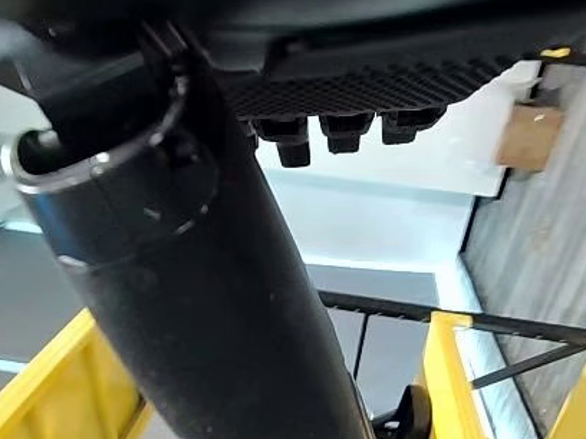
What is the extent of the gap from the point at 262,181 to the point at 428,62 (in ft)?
0.103

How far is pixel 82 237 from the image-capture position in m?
0.060

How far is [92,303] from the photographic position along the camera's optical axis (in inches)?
2.62

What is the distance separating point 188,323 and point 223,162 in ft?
0.084

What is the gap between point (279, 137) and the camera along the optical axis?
0.139 metres

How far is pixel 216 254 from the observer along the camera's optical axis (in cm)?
6.6

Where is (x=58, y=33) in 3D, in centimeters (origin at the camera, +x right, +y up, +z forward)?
(-2.7, 2.1, 5.4)

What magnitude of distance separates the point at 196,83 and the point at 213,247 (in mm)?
23

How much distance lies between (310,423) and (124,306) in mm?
52

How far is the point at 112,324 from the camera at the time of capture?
2.64 inches

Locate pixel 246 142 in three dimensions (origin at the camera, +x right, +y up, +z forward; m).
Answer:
(-0.008, 0.012, 0.072)

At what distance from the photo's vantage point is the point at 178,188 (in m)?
0.061

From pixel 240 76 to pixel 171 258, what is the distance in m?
0.029

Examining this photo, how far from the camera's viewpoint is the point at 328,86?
7.3 cm

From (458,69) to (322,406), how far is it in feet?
0.233

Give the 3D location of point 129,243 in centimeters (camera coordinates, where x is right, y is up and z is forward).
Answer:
(-2.3, -0.3, 6.1)

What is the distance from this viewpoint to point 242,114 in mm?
84

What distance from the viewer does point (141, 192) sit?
0.193 ft
